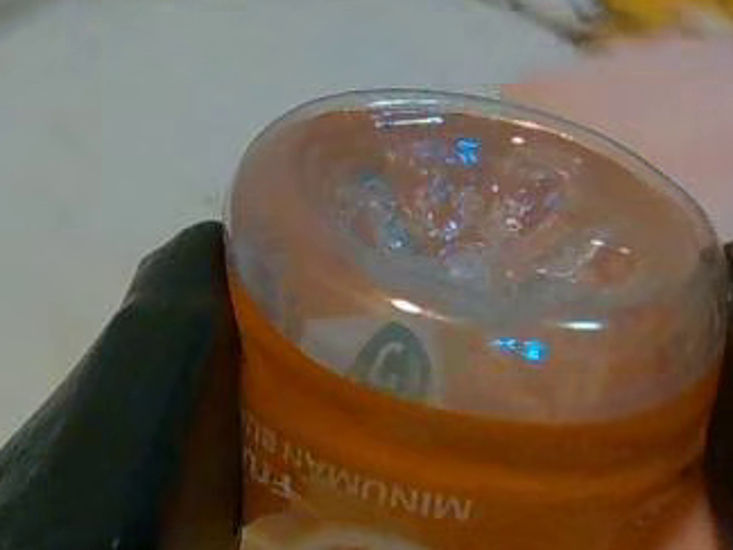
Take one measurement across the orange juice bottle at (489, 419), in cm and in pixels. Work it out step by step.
Actual size ≈ 3.8 cm
Edge pixels: (242, 411), (704, 427)
Size in the image = √((704 - 242)² + (427 - 411)²) = 462 px
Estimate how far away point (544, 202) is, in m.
0.098
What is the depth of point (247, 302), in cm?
7.7
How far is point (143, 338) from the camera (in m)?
0.072
